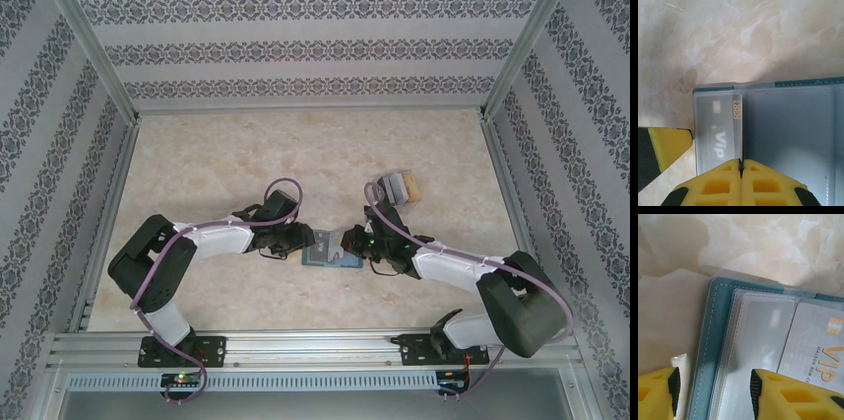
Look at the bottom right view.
Am I to the right of the silver VIP credit card at (819, 341), meaning I should slide left? (Y/N)
Answer: N
In gripper-forward terms, how far away is the silver VIP credit card at (819, 341) from the tips (centimeters)? Tell me briefly.
Answer: Roughly 3.2 cm ahead of the tips.
